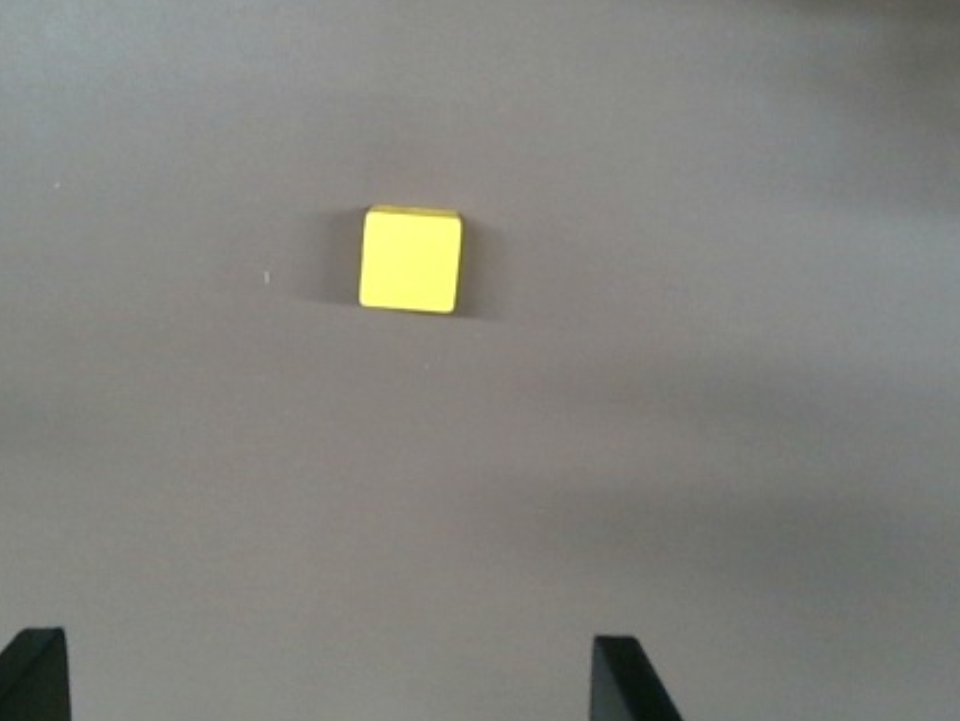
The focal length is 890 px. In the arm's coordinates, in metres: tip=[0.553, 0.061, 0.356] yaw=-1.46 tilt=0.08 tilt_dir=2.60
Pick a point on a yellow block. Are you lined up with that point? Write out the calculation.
Yellow block: at (408, 249)
Where the gripper would land: (403, 323)
Error right in the picture ≈ 0.004 m
Error up in the picture ≈ 0.047 m
Picture right, in the arm's axes = (cos(yaw), sin(yaw)) = (cos(-1.46), sin(-1.46)) = (0.111, -0.994)
Picture up, in the arm's axes = (-sin(yaw), cos(yaw)) = (0.994, 0.111)
Move = error right × picture right + error up × picture up = 0.004 × (0.111, -0.994) + 0.047 × (0.994, 0.111) = (0.047, 0.001) m
Goal = tip + move = (0.553, 0.061) + (0.047, 0.001) = (0.600, 0.062) m
Distance to move = √(0.047² + 0.001²) = 0.047 m
Lined up (within 0.02 m)? 0.047 ≥ 0.02, so no
